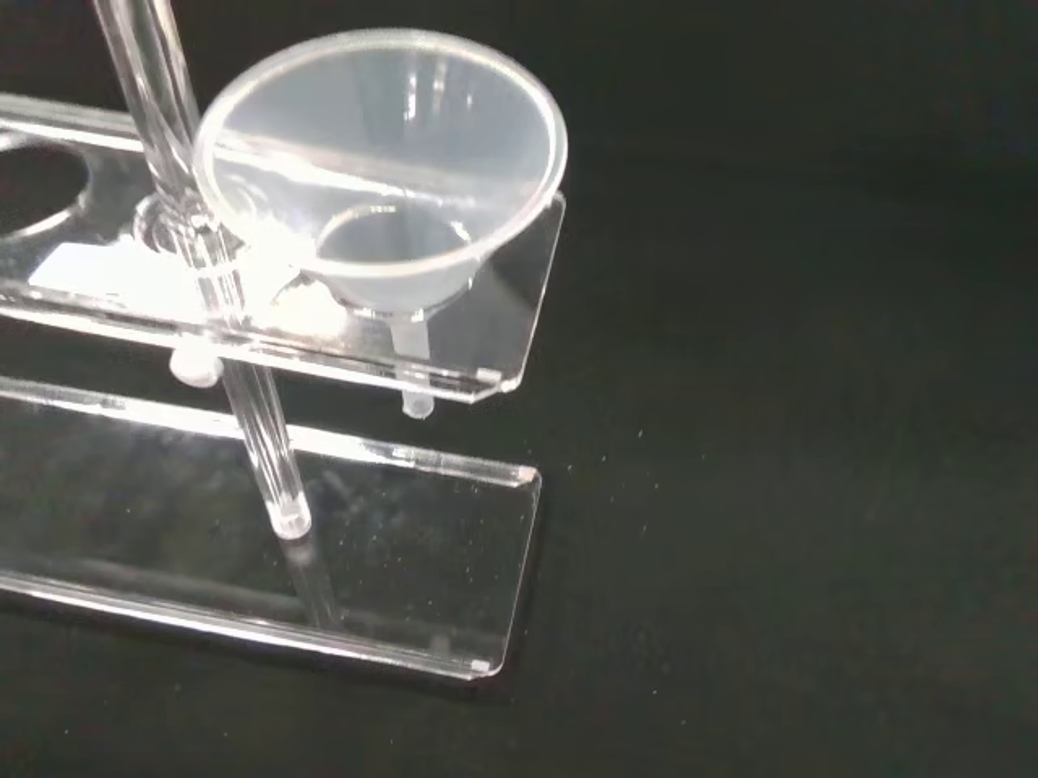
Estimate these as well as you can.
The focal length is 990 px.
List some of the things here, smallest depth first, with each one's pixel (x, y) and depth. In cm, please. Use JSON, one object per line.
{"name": "clear glass rod", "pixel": [141, 38], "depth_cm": 23.6}
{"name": "clear plastic funnel", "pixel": [385, 167], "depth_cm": 28.2}

